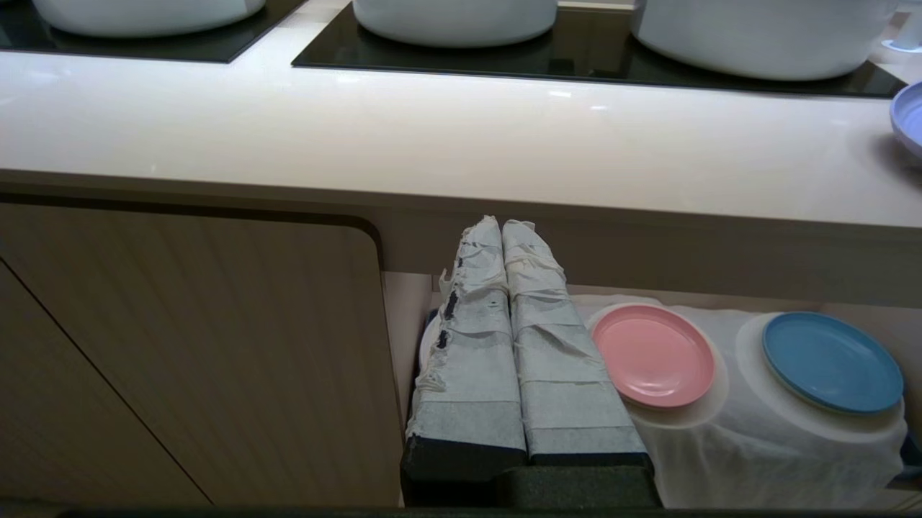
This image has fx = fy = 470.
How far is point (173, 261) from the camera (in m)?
0.49
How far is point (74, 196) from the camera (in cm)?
45.6
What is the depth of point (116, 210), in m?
0.45
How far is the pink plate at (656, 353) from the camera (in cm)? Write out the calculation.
Actual size ≈ 19.3 cm
Edges: (635, 304), (679, 405)
Apparent size = √((679 − 635)² + (405 − 304)²) = 110 px
Depth = focal length × actual size ÷ apparent size = 470 × 19.3 ÷ 110 = 82.5 cm
